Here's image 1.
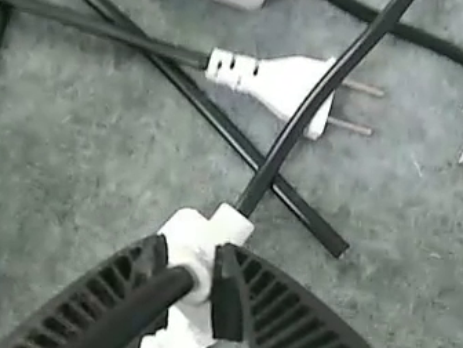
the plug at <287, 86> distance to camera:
0.179 meters.
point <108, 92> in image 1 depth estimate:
0.191 meters.
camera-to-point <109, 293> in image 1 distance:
0.103 meters.
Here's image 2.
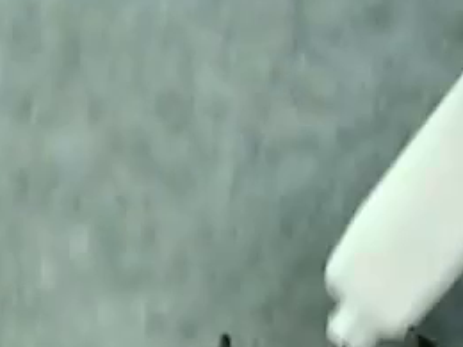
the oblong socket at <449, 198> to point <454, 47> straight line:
0.051 meters.
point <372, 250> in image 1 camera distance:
0.186 meters.
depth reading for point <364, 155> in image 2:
0.172 meters.
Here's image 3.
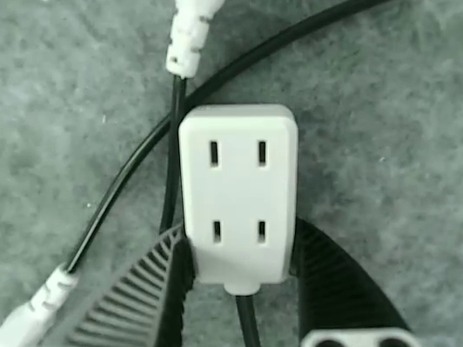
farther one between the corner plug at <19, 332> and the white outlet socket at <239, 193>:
The corner plug.
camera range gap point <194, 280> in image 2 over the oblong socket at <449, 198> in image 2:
0.033 meters.
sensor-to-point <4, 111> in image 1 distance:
0.190 meters.
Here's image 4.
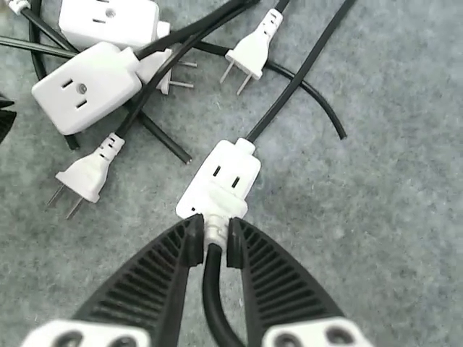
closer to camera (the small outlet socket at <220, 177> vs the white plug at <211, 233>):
The white plug.
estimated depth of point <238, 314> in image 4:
0.192 meters.
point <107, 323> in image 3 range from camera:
0.083 meters.
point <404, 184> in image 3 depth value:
0.124 meters.
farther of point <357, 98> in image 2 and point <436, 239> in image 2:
Point <357, 98> in image 2.
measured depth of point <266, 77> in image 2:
0.178 meters.
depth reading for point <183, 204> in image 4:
0.176 meters.
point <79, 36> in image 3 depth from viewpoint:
0.103 meters.
